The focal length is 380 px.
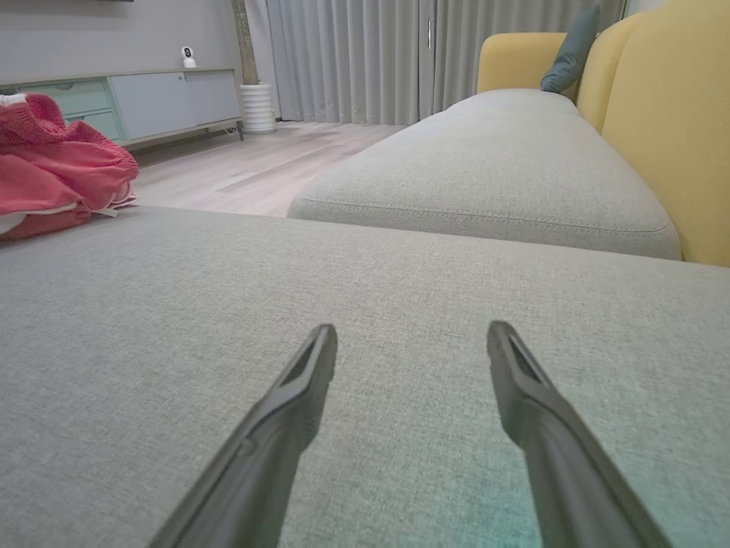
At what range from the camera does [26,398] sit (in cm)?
16.5

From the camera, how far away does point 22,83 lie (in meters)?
1.771

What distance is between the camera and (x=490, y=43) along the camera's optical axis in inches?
94.03

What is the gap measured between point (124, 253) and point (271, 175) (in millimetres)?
1889

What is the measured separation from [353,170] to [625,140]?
0.699 metres

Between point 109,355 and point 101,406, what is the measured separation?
36mm

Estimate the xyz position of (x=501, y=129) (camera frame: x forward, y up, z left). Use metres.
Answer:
(0.830, 0.322, -0.304)

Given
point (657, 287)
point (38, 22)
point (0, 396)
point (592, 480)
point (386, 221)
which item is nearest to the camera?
point (592, 480)

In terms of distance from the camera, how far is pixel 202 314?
0.210 metres

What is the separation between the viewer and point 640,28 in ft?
3.179

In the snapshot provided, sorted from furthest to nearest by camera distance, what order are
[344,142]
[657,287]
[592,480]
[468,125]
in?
1. [344,142]
2. [468,125]
3. [657,287]
4. [592,480]

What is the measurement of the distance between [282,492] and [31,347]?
199 millimetres

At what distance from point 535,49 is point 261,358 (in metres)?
2.693

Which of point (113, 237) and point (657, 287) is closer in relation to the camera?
point (657, 287)

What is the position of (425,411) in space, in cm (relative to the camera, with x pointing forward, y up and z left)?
(13.7, -5.2, -2.3)

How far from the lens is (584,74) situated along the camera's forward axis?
1.779 m

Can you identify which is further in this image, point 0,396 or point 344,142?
point 344,142

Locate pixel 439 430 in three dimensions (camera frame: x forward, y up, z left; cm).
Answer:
(12.9, -5.6, -2.6)

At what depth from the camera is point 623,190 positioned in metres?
0.495

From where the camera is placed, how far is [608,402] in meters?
0.131

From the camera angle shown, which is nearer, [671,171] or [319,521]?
[319,521]

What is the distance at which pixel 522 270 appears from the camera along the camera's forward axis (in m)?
0.241

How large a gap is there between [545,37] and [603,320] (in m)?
2.673
